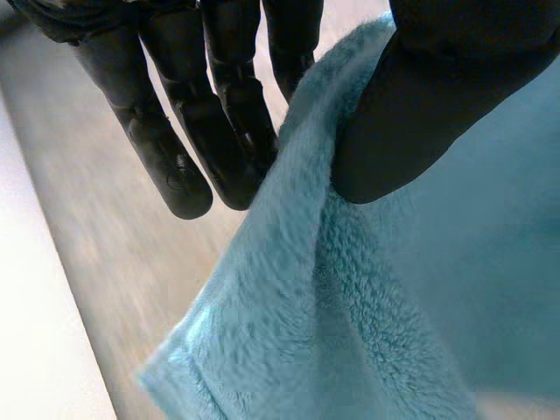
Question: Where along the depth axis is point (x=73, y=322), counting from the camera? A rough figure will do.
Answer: About 67 cm.

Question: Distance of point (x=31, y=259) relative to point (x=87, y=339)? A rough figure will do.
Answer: Somewhere around 20 cm.

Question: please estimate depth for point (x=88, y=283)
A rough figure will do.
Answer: Close to 73 cm.

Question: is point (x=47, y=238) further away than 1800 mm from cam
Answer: Nope.

